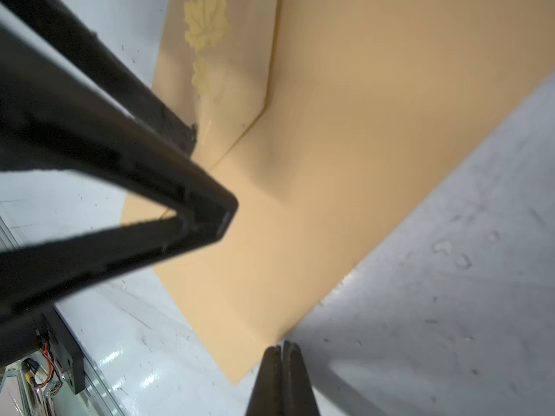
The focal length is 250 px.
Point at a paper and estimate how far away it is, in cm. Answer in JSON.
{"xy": [398, 80], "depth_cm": 5.7}
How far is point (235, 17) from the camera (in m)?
0.077
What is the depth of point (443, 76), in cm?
5.3
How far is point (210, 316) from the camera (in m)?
0.119
